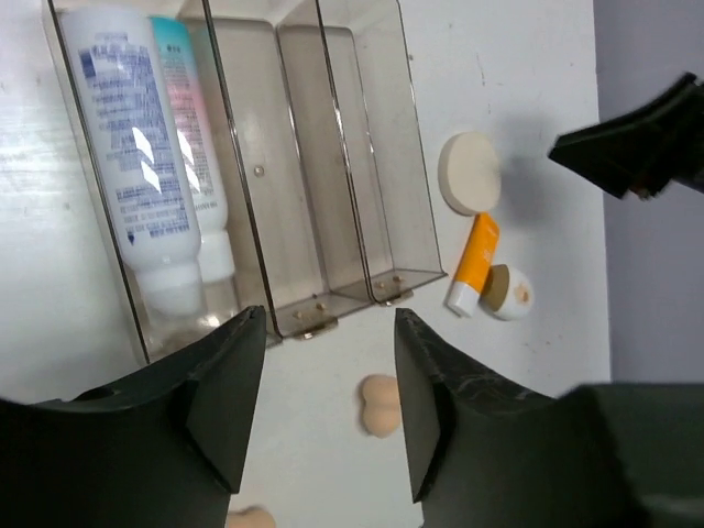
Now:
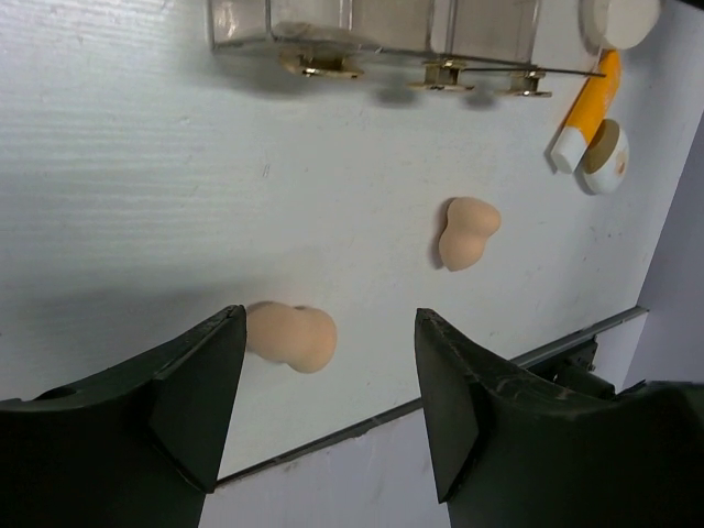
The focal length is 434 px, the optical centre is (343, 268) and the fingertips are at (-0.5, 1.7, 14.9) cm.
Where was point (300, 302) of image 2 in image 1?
[244, 506]
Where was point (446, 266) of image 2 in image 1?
[374, 434]
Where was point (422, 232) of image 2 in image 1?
[345, 412]
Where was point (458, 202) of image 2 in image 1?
[370, 383]
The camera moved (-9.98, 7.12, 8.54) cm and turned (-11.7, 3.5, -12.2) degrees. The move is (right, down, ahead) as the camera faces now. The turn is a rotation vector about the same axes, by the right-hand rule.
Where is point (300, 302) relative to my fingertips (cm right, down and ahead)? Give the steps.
Match in image 1: (244, 506)
Lens distortion: small
With the camera's turn undone = (244, 506) rotated by (11.7, -3.5, 12.2) degrees = (188, 378)
Disparity in x = 188 - 300 = -112 px
Pixels from centre = 188 - 343 = -155 px
Depth = (focal length × move right - pixels from centre × move ahead) / disparity = (434 × (-9.98) - (-155) × 8.54) / (-112) = (-4331.32 - (-1323.7)) / (-112) = -3007.62 / (-112) = 26.9 cm
Right of the camera = (x - centre x) × depth / focal length = (300 - 343) × 26.9 / 434 = -2.7 cm
Down from the camera = (y - centre y) × depth / focal length = (302 - 268) × 26.9 / 434 = 2.1 cm
Offset = (right, down, depth) - fingertips = (-2.7, 2.1, 26.9) - (-0.5, 1.7, 14.9) = (-2.2, 0.4, 12.0) cm
Between the fingers? no
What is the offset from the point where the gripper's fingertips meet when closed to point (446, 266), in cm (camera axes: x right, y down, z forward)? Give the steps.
Match in image 1: (374, 434)
Lens distortion: small
With the camera's turn undone = (374, 434) rotated by (11.7, -3.5, 12.2) degrees = (322, 339)
Disparity in x = 322 - 446 = -124 px
Pixels from centre = 322 - 343 = -21 px
Depth = (focal length × move right - pixels from centre × move ahead) / disparity = (434 × (-9.98) - (-21) × 8.54) / (-124) = (-4331.32 - (-179.34)) / (-124) = -4151.98 / (-124) = 33.5 cm
Right of the camera = (x - centre x) × depth / focal length = (446 - 343) × 33.5 / 434 = 8.0 cm
Down from the camera = (y - centre y) × depth / focal length = (266 - 268) × 33.5 / 434 = -0.2 cm
Offset = (right, down, depth) - fingertips = (8.0, -0.2, 33.5) - (-0.5, 1.7, 14.9) = (8.5, -1.9, 18.6) cm
Between the fingers? no
